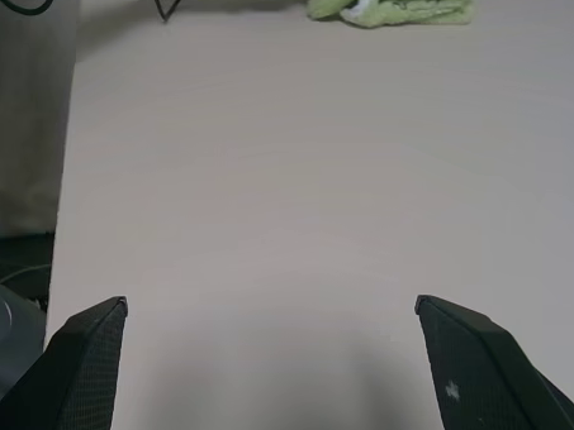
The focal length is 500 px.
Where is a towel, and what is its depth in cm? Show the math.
Pixel: (363, 3)
Edges: (308, 4), (471, 4)
Apparent size = 471 − 308 = 163 px
Actual size ≈ 13.8 cm
Distance = focal length × actual size / apparent size = 500 × 13.8 / 163 = 42.3 cm
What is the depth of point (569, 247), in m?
0.255
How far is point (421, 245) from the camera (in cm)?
25.9
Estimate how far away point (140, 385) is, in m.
0.211
